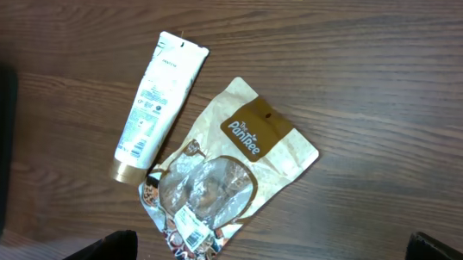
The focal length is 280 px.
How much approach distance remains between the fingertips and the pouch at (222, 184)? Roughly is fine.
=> Around 9in.
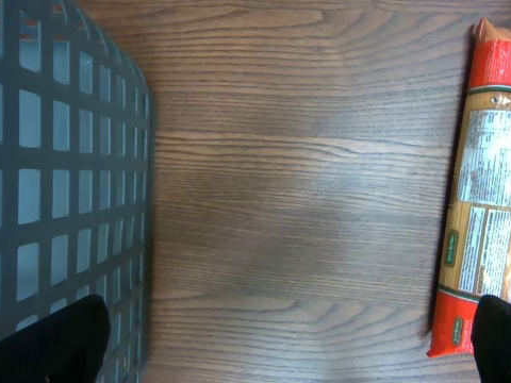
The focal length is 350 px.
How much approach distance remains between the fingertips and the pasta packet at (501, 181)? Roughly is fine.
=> Around 8in.
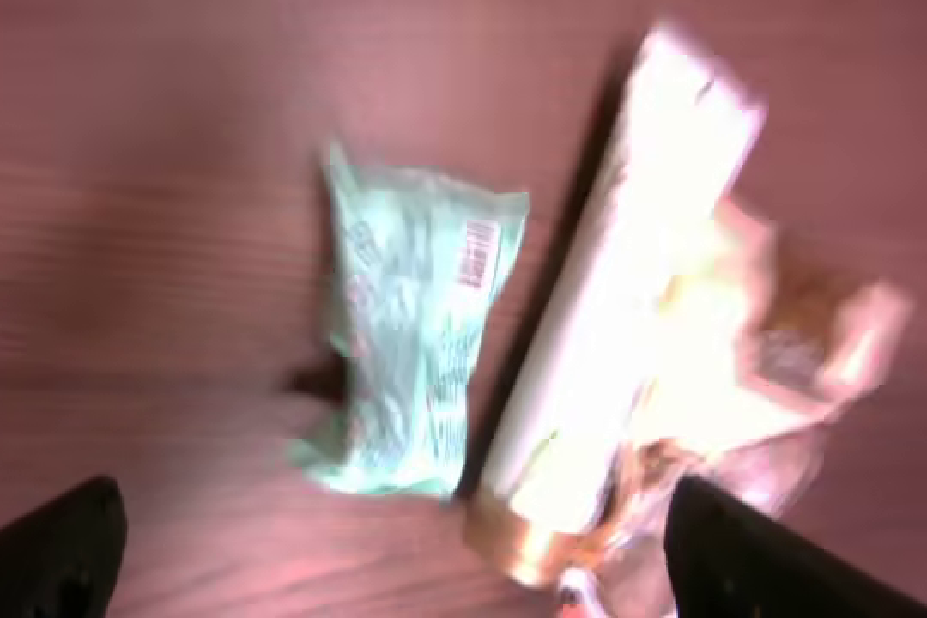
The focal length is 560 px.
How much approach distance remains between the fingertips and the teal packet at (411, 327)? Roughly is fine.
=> Around 4in.
